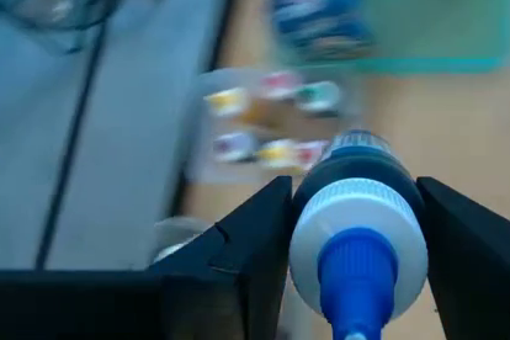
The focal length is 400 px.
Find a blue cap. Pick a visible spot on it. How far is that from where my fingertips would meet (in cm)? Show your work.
Where the fingertips would meet: pixel (352, 194), depth ≈ 11.0 cm
Blue cap: pixel (356, 263), depth ≈ 7.1 cm
Ahead = object depth - fingertip depth = 7.1 - 11.0 = -3.9 cm
Right of the fingertips ≈ -0.3 cm
Down from the fingertips ≈ 0.6 cm
Distance = sqrt(ahead^2 + right^2 + down^2) = sqrt((-3.9)^2 + (-0.3)^2 + 0.6^2) = 4.0 cm
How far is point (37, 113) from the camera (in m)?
1.83
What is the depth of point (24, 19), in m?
1.54
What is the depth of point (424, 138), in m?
0.43
